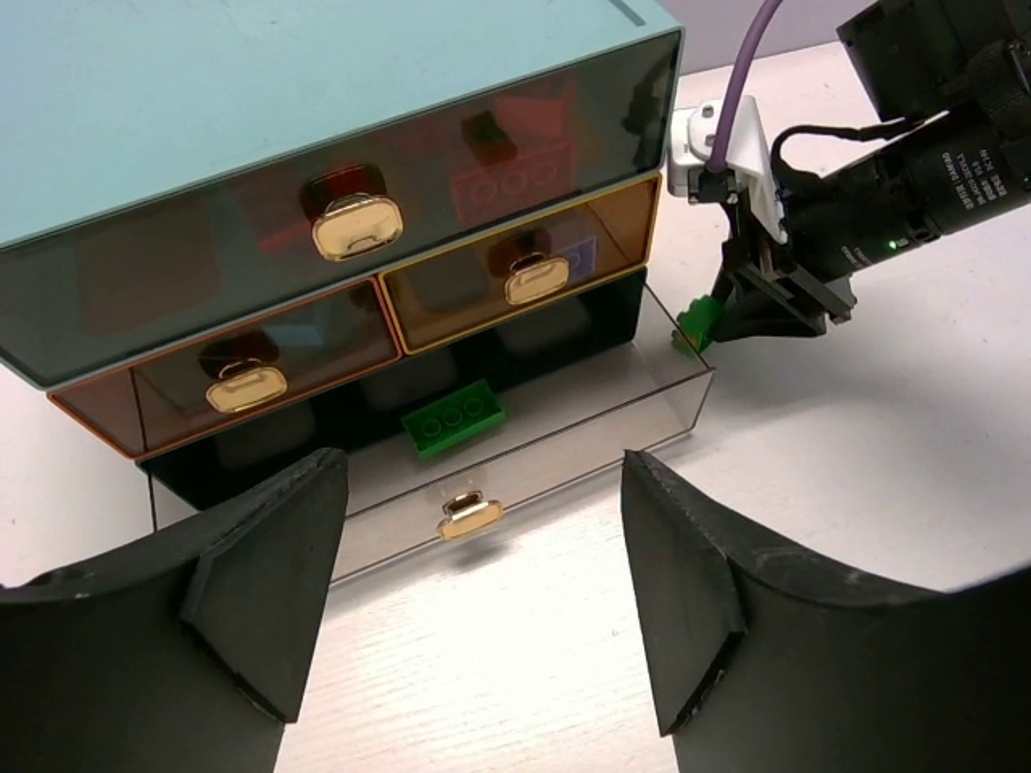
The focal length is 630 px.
The distance separating the green lego at 459,417 and the drawer at 453,293 is roughly 0.102 meters.
The estimated length of the green lego at 459,417 is 0.063 meters.
Of the drawer at 453,293 and the green lego at 459,417, the one farther from the camera is the green lego.
